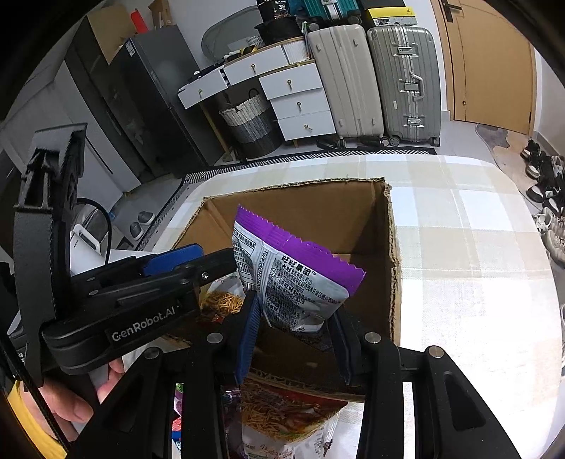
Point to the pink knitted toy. not found
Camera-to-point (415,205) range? 10.6 inches
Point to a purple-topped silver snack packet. (293,279)
